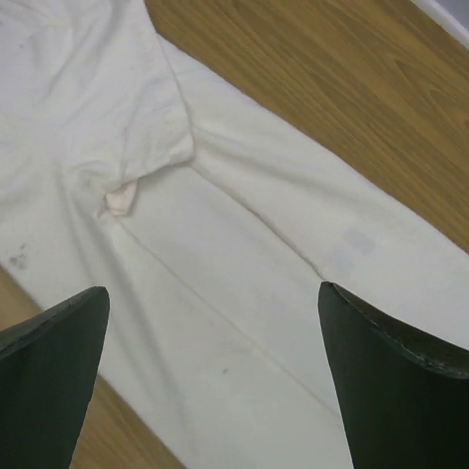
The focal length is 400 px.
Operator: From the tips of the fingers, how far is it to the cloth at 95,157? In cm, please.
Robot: 23.1 centimeters
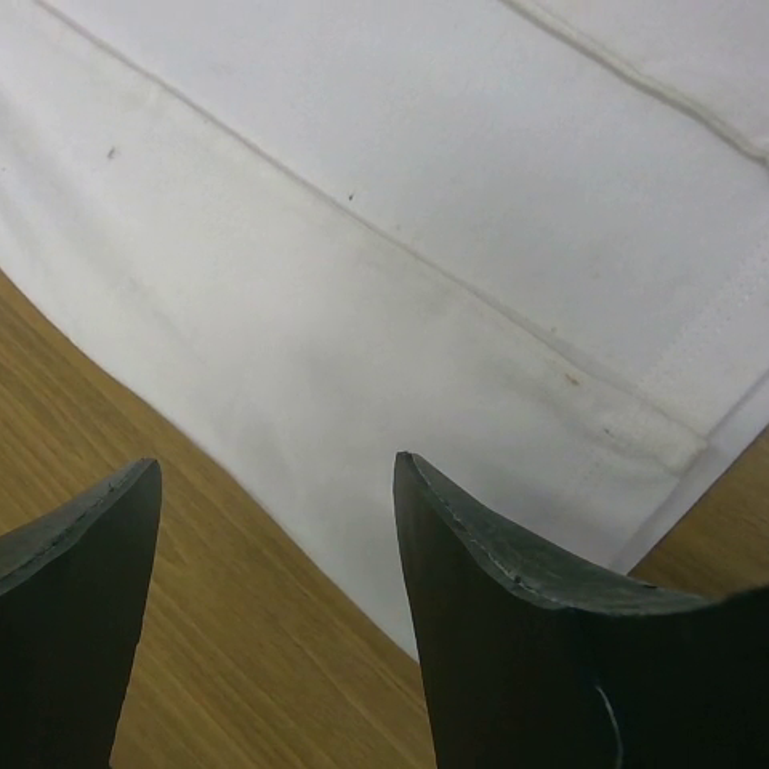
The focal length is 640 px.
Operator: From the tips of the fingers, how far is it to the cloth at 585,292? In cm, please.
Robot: 9.9 centimeters
